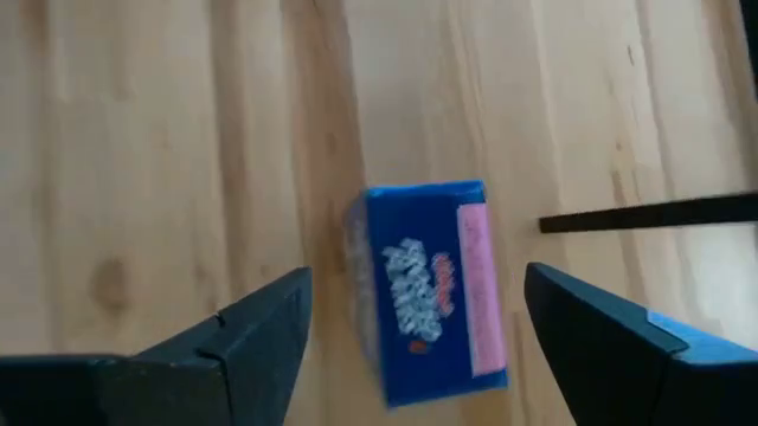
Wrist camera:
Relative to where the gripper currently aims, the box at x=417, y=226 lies 0.0cm to the left and 0.9cm up.
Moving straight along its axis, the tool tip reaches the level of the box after 1.8cm.
